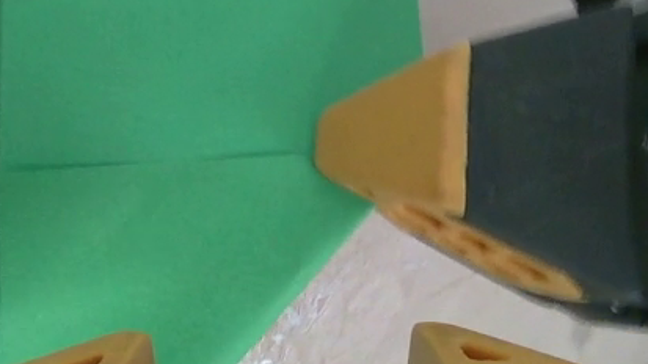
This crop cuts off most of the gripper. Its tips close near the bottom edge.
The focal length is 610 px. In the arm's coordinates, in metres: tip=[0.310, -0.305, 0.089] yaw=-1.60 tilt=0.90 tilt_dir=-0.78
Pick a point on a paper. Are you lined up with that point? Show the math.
Paper: pixel (184, 55)
Spot straight below the gripper: (122, 315)
Gap right in the picture ≈ 0.009 m
Gap up in the picture ≈ 0.058 m
Picture right, in the arm's axes = (cos(yaw), sin(yaw)) = (cos(-1.60), sin(-1.60)) = (-0.029, -1.000)
Picture up, in the arm's axes = (-sin(yaw), cos(yaw)) = (1.000, -0.029)
Move = gap right × picture right + gap up × picture up = 0.009 × (-0.029, -1.000) + 0.058 × (1.000, -0.029) = (0.058, -0.011) m
Target = tip + move = (0.310, -0.305) + (0.058, -0.011) = (0.368, -0.316) m
Distance to move = √(0.058² + (-0.011)²) = 0.059 m
Lined up (within 0.02 m)? 0.059 ≥ 0.02, so no
